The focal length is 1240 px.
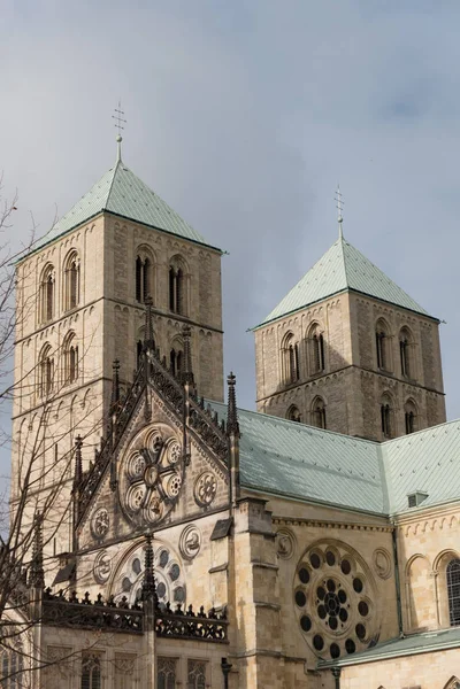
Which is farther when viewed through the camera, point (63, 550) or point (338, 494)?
point (63, 550)

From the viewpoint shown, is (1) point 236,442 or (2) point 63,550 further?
(2) point 63,550

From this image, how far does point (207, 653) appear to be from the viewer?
4216 cm

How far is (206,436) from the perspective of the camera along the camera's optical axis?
47.0 meters

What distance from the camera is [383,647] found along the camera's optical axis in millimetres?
46688

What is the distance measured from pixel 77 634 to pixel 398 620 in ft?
48.4

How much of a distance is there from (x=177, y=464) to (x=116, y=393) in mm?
6823

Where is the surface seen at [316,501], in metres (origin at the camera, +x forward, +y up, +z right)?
(47.94, -6.09, 3.37)

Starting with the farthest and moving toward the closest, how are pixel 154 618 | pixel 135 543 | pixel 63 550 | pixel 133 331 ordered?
1. pixel 133 331
2. pixel 63 550
3. pixel 135 543
4. pixel 154 618

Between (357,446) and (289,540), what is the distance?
11918 mm

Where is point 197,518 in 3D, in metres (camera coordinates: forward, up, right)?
(46.25, -6.52, -1.23)

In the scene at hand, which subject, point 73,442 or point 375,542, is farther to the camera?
point 73,442

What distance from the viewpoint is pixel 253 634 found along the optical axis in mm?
42312

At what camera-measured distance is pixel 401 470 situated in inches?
2167

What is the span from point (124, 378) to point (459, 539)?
3147 centimetres

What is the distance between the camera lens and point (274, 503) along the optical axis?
4631 cm

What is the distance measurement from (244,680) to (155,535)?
777 cm

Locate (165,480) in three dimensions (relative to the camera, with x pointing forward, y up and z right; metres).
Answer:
(48.69, -5.37, -2.56)

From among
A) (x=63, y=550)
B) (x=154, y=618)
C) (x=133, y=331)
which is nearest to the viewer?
(x=154, y=618)

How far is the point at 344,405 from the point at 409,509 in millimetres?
27834

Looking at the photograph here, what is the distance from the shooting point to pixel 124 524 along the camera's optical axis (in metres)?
50.2

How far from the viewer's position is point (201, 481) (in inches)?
1841

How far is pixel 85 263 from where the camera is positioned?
257 ft
